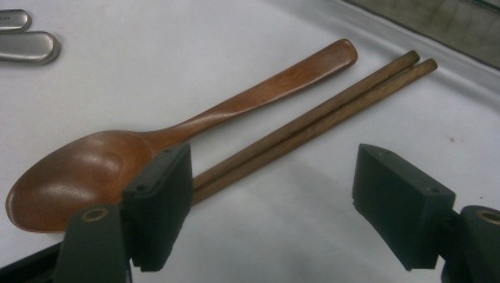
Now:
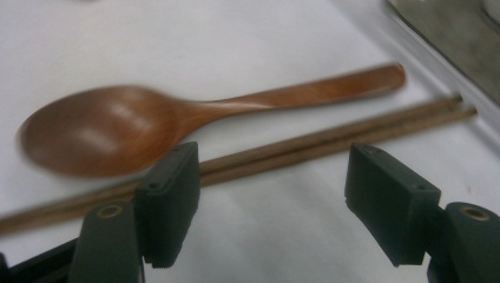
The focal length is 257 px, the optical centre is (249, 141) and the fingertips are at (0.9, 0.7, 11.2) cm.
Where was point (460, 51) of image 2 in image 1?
[404, 10]
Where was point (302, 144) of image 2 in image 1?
[272, 141]
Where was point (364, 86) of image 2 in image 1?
[318, 70]
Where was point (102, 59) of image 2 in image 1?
[71, 116]
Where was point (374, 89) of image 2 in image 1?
[328, 70]
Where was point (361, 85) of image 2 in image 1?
[314, 70]
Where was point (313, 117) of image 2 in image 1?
[276, 113]
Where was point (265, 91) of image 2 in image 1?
[224, 101]
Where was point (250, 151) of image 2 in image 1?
[226, 161]
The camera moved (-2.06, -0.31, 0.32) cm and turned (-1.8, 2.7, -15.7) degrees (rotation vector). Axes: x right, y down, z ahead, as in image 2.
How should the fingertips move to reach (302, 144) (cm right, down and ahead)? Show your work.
Match in image 1: (272, 141)
Lens distortion: small
Corrected for the turn = (272, 141) rotated by (1.8, -2.7, 15.7) degrees = (260, 138)
Disparity in x = 260 − 302 = -42 px
Pixels from centre = 260 − 249 = 11 px
Depth = (focal length × move right − pixels from centre × move ahead) ÷ disparity = (257 × (-2.06) − 11 × 0.32) ÷ (-42) = (-529.42 − 3.52) ÷ (-42) = -532.94 ÷ (-42) = 12.7 cm
Right of the camera = (x − centre x) × depth ÷ focal length = (302 − 249) × 12.7 ÷ 257 = 2.6 cm
Down from the camera = (y − centre y) × depth ÷ focal length = (144 − 141) × 12.7 ÷ 257 = 0.1 cm
From the fingertips = (right, down, depth) − fingertips = (2.6, 0.1, 12.7) − (0.9, 0.7, 11.2) = (1.7, -0.6, 1.5) cm
Is that point where the fingertips would close? no
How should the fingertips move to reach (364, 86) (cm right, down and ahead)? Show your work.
Match in image 1: (318, 70)
Lens distortion: small
Corrected for the turn = (318, 70) rotated by (1.8, -2.7, 15.7) degrees = (323, 82)
Disparity in x = 323 − 364 = -41 px
Pixels from centre = 323 − 249 = 74 px
Depth = (focal length × move right − pixels from centre × move ahead) ÷ disparity = (257 × (-2.06) − 74 × 0.32) ÷ (-41) = (-529.42 − 23.68) ÷ (-41) = -553.1 ÷ (-41) = 13.5 cm
Right of the camera = (x − centre x) × depth ÷ focal length = (364 − 249) × 13.5 ÷ 257 = 6.0 cm
Down from the camera = (y − centre y) × depth ÷ focal length = (86 − 141) × 13.5 ÷ 257 = -2.9 cm
From the fingertips = (right, down, depth) − fingertips = (6.0, -2.9, 13.5) − (0.9, 0.7, 11.2) = (5.1, -3.6, 2.3) cm
Is that point where the fingertips would close? no
